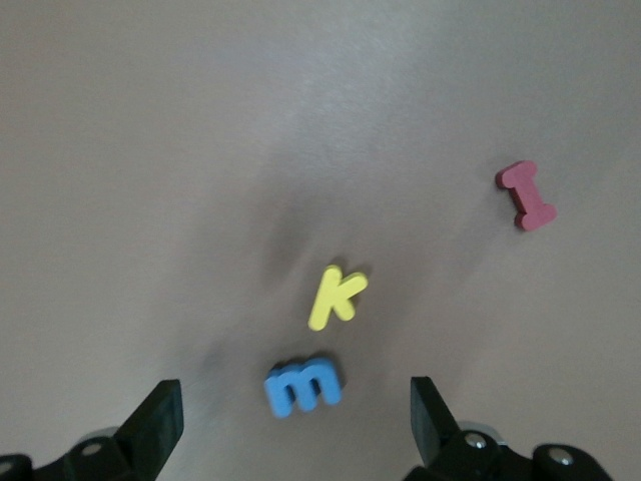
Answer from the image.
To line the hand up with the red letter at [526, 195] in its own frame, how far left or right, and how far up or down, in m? 0.110 m right, then 0.079 m up
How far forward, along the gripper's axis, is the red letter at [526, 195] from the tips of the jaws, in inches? roughly 1.2 in
